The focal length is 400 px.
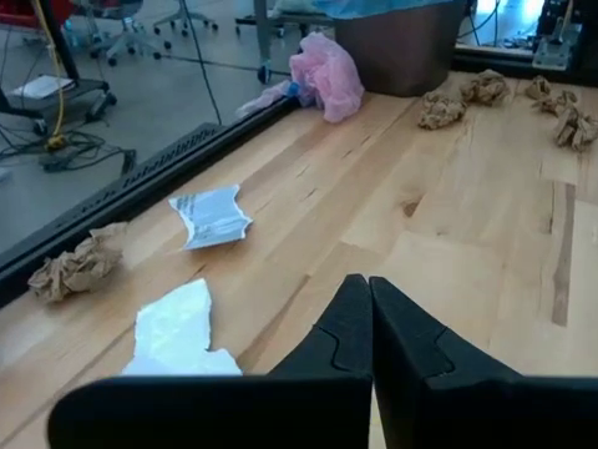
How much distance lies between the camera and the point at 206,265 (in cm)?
32.8

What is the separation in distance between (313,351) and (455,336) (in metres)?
0.03

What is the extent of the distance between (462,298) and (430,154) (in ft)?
0.69

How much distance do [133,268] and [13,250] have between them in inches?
3.97

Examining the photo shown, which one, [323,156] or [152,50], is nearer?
[323,156]

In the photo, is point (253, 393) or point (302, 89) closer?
point (253, 393)

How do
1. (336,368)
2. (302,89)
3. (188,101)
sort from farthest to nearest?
(188,101)
(302,89)
(336,368)

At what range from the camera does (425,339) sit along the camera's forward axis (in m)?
0.07

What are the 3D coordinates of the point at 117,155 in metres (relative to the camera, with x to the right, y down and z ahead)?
(-0.945, -0.362, 2.209)

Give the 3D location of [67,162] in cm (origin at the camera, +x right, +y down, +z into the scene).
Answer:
(-118.6, -31.8, 219.1)

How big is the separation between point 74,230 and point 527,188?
41.3cm

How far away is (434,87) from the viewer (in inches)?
23.89

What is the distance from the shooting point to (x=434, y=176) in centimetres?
40.1

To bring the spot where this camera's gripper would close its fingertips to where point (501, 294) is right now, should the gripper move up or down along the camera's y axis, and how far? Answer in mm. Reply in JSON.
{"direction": "down", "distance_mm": 30}

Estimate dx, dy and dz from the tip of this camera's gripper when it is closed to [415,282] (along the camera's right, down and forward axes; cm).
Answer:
(6.6, 2.3, 18.3)

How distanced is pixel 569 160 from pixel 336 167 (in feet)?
0.81

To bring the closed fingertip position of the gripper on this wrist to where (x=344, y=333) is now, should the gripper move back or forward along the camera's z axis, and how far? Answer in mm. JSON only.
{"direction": "back", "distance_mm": 37}

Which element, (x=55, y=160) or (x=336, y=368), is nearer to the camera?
(x=336, y=368)

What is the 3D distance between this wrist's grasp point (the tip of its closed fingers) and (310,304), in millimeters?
182

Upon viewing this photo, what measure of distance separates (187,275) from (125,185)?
0.15 metres

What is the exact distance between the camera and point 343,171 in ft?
1.39

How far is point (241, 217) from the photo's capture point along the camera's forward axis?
0.37 metres

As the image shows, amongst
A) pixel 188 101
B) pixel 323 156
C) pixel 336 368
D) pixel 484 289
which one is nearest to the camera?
pixel 336 368

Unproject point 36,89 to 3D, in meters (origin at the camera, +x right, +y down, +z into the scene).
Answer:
(-1.614, -0.836, 2.642)

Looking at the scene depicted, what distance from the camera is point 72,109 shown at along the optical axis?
2.76 meters

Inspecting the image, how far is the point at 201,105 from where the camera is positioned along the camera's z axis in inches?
103.70

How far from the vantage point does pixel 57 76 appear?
2.81 meters
